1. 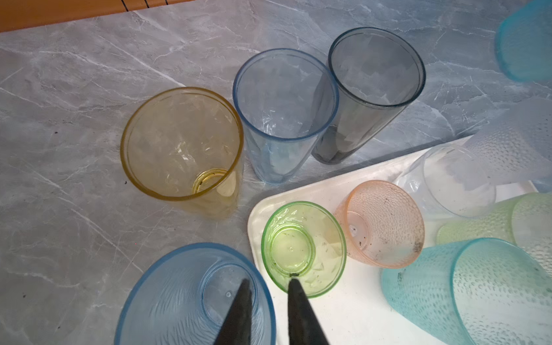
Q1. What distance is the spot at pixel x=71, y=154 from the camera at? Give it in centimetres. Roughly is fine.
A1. 28 centimetres

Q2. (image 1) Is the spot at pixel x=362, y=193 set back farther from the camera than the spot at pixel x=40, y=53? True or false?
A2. false

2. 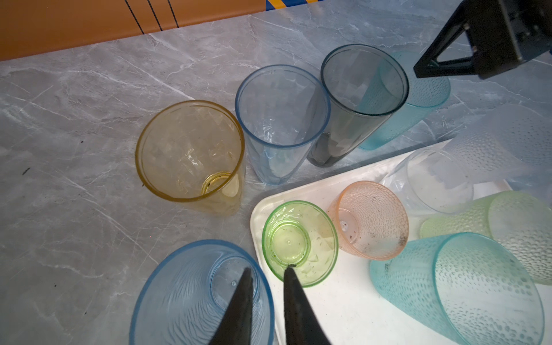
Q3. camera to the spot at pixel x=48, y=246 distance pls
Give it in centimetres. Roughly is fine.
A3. 25 centimetres

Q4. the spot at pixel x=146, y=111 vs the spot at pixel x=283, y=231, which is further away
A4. the spot at pixel x=146, y=111

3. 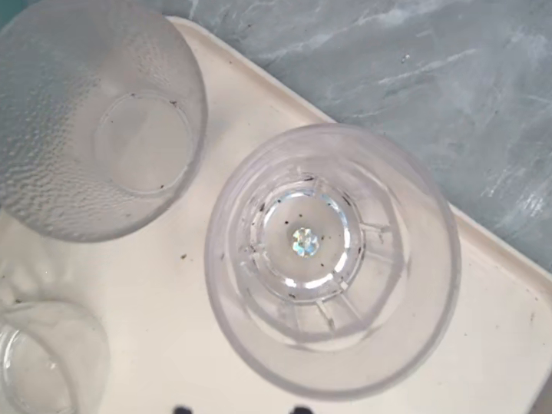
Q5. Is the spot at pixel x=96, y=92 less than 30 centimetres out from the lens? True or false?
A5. true

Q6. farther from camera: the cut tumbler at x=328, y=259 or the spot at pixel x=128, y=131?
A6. the cut tumbler at x=328, y=259

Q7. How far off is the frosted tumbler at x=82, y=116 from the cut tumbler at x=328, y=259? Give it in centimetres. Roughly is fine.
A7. 14 centimetres

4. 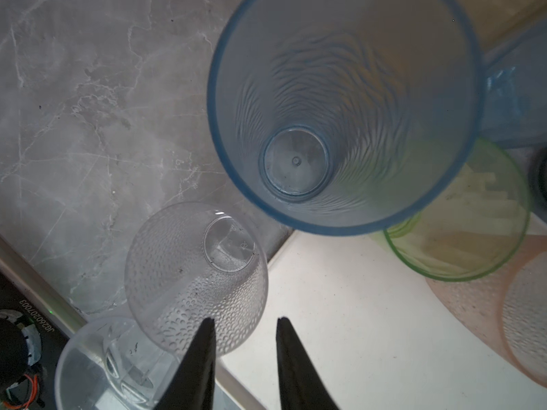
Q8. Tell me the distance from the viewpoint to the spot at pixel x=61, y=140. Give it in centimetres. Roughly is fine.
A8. 21 centimetres

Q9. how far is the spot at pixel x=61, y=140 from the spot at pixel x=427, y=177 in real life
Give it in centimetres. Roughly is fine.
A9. 30 centimetres

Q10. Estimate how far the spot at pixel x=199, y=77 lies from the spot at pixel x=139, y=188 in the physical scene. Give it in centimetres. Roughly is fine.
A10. 12 centimetres

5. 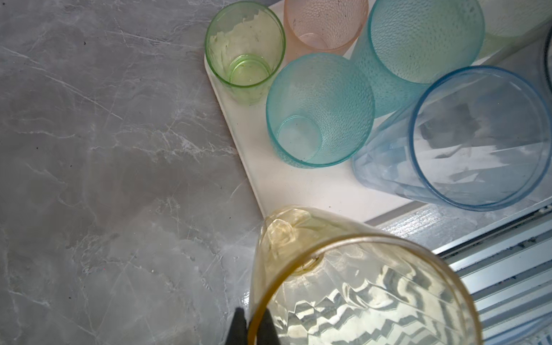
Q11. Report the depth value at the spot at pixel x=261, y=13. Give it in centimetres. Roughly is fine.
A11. 23 centimetres

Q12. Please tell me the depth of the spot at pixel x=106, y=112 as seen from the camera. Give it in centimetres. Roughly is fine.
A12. 29 centimetres

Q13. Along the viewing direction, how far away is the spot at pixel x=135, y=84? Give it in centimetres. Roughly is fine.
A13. 30 centimetres

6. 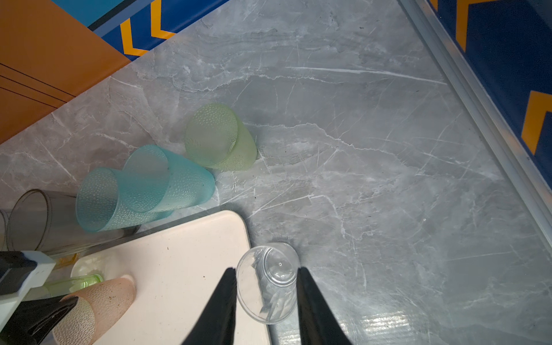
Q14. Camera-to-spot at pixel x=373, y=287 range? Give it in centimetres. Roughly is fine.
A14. 25 centimetres

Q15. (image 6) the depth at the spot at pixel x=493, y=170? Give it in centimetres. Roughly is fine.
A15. 23 centimetres

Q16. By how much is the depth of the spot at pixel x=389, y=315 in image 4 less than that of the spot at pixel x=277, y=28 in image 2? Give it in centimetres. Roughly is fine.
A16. 20 centimetres

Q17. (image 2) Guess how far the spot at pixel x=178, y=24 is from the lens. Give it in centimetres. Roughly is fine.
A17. 42 centimetres

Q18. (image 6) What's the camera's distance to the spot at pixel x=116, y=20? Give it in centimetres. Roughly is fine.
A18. 40 centimetres

